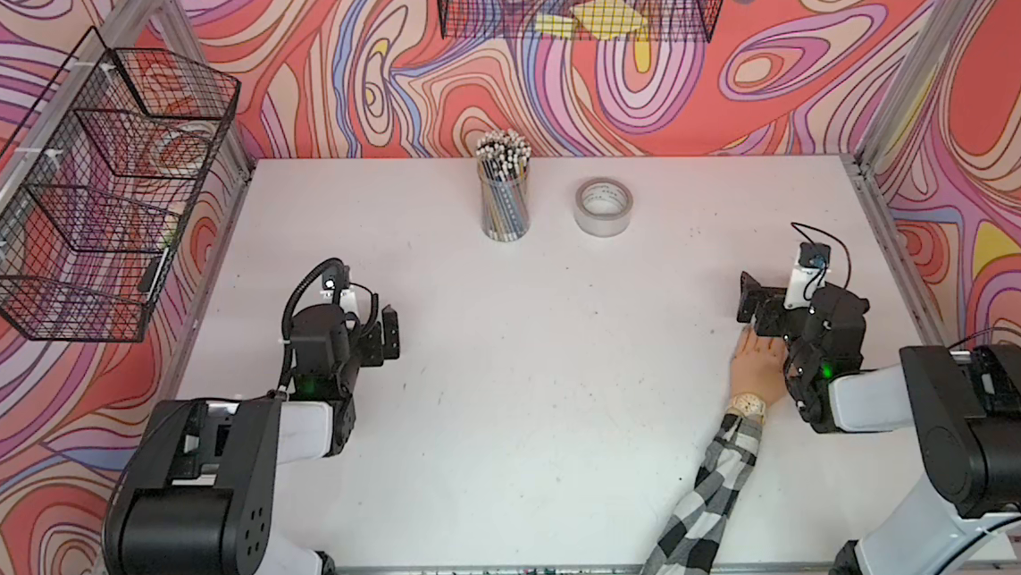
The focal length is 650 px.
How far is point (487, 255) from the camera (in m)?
1.118
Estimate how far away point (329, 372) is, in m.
0.735
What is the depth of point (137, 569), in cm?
44.3
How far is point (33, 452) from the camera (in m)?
0.746
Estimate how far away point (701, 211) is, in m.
1.155
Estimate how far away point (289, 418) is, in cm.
59.5
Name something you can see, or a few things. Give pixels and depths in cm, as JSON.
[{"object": "clear tape roll", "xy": [601, 206], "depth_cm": 115.1}, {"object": "yellow sticky notes", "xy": [603, 17], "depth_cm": 93.2}]
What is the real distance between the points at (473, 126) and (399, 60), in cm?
18.4
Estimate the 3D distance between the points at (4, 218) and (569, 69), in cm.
80.4
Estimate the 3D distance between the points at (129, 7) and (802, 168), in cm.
115.5
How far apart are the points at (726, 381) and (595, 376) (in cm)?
19.1
